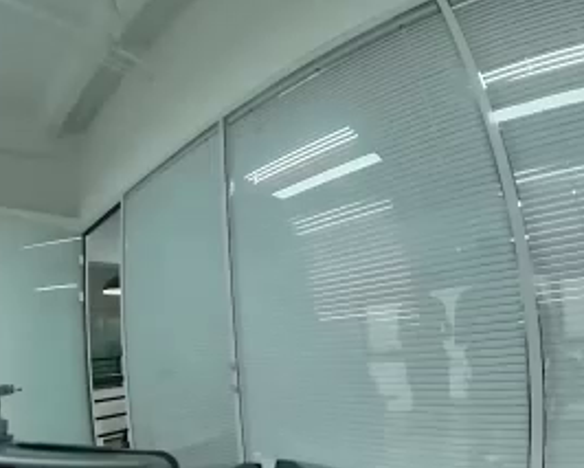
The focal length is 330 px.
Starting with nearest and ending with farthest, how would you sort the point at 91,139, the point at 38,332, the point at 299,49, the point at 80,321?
the point at 299,49 < the point at 38,332 < the point at 80,321 < the point at 91,139

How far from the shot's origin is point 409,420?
871 millimetres

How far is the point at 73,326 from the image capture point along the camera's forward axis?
8.412ft

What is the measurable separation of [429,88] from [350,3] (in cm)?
56.9

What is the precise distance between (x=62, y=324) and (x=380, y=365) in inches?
110.58

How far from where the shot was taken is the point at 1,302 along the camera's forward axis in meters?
2.183

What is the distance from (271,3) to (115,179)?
5.408 feet

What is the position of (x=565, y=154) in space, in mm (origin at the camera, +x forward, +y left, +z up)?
(769, -727, 244)

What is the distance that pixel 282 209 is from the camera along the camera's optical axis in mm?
1342

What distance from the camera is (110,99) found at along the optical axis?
2.824m

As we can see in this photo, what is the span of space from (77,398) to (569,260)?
3.393 metres

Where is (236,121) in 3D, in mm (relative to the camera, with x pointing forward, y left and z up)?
(1630, 269, 554)

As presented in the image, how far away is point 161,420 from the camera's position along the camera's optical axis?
1.596 meters

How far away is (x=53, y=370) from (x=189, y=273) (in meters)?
1.933

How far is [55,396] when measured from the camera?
225.1cm

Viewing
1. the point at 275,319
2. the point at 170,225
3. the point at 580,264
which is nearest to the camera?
the point at 580,264

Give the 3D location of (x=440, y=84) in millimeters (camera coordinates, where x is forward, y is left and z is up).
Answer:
(1037, -478, 501)

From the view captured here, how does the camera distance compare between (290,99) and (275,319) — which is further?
(290,99)

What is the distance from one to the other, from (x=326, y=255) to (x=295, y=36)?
101.5cm

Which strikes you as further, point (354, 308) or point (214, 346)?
point (214, 346)

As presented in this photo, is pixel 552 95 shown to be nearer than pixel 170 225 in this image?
Yes

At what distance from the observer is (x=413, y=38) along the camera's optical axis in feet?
3.686

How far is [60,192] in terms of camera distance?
2885 mm
